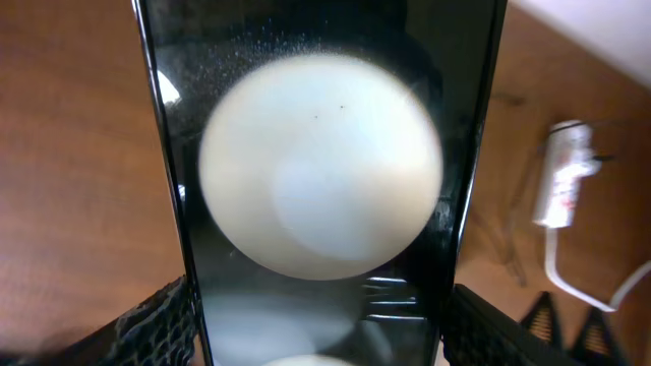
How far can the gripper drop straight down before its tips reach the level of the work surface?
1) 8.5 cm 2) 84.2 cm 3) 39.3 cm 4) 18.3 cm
3) 39.3 cm
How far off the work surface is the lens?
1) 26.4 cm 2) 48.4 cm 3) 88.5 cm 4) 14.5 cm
2) 48.4 cm
